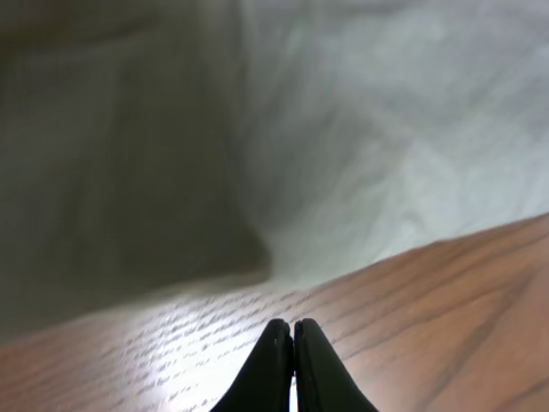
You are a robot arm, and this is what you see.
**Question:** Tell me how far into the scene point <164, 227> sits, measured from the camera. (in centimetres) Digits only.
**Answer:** 13.4

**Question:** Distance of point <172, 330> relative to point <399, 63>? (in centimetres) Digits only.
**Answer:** 13.7

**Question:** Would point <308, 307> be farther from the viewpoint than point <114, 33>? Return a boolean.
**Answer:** True

